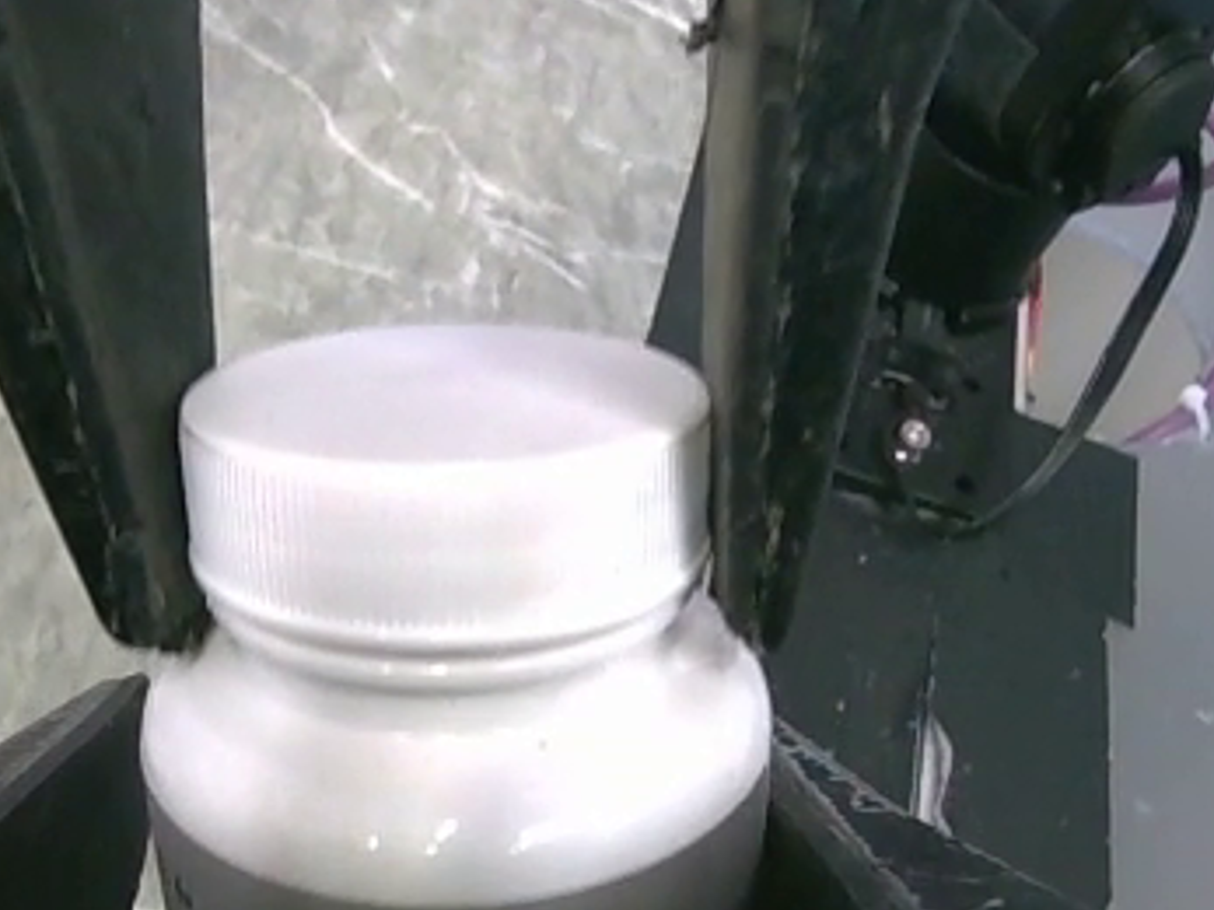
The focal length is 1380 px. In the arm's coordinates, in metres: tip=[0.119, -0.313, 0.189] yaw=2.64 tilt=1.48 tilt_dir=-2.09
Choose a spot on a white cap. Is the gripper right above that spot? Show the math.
White cap: at (400, 488)
Spot straight below the gripper: (423, 720)
Error right in the picture ~ -0.010 m
Error up in the picture ~ -0.018 m, ignoring height (the point only appears above the landing spot because of the viewpoint)
Picture right, in the arm's axes = (cos(yaw), sin(yaw)) = (cos(2.64), sin(2.64)) = (-0.877, 0.481)
Picture up, in the arm's axes = (-sin(yaw), cos(yaw)) = (-0.481, -0.877)
Move = error right * picture right + error up * picture up = -0.010 * (-0.877, 0.481) + (-0.018) * (-0.481, -0.877) = (0.017, 0.011) m
Target = tip + move = (0.119, -0.313) + (0.017, 0.011) = (0.136, -0.302) m
Distance to move = sqrt(0.017**2 + 0.011**2) = 0.02025 m
Lined up (within 0.02 m)? 0.02025 >= 0.02, so no
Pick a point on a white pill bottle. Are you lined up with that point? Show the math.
White pill bottle: at (456, 761)
Spot straight below the gripper: (423, 720)
Error right in the picture ~ -0.004 m
Error up in the picture ~ -0.030 m
Picture right, in the arm's axes = (cos(yaw), sin(yaw)) = (cos(2.64), sin(2.64)) = (-0.877, 0.481)
Picture up, in the arm's axes = (-sin(yaw), cos(yaw)) = (-0.481, -0.877)
Move = error right * picture right + error up * picture up = -0.004 * (-0.877, 0.481) + (-0.030) * (-0.481, -0.877) = (0.018, 0.024) m
Target = tip + move = (0.119, -0.313) + (0.018, 0.024) = (0.137, -0.289) m
Distance to move = sqrt(0.018**2 + 0.024**2) = 0.030 m
Lined up (within 0.02 m)? 0.030 >= 0.02, so no
